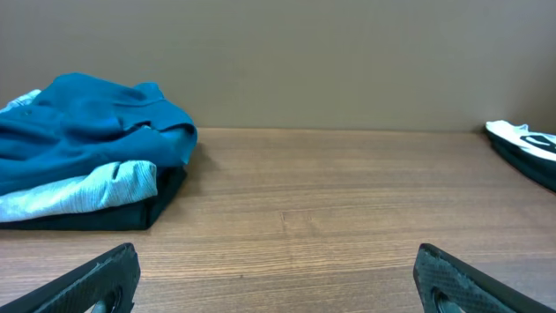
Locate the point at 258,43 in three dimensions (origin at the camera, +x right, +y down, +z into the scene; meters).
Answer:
(-0.037, -0.213, 0.540)

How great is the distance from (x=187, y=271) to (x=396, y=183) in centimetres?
35.4

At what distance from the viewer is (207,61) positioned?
544 mm

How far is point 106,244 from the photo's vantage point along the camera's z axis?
0.32 meters

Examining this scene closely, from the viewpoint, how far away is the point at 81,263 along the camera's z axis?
0.29m

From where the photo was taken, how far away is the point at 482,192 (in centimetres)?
47.7

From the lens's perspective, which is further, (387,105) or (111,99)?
(387,105)

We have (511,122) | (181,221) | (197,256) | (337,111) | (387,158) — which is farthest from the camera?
(511,122)

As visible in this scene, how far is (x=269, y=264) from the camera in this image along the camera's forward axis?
0.31 m

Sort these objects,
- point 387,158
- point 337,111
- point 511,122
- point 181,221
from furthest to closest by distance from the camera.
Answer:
point 511,122 → point 337,111 → point 387,158 → point 181,221

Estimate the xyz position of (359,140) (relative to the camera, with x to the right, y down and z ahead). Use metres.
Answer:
(0.177, -0.034, 0.618)

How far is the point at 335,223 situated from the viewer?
0.38m

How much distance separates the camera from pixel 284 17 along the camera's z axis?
520mm

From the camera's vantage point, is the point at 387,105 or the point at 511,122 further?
the point at 511,122

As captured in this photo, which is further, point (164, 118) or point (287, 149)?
point (287, 149)

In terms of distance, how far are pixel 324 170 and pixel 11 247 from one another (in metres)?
0.42

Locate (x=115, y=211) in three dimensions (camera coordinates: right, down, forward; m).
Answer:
(-0.185, 0.062, 0.324)

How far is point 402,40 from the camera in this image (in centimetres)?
57.3

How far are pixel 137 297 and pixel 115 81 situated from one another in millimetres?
426

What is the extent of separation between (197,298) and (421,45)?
1.996ft

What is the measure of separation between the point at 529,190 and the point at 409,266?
1.133ft

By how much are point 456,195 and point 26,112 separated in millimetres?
643

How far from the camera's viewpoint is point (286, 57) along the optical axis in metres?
0.56
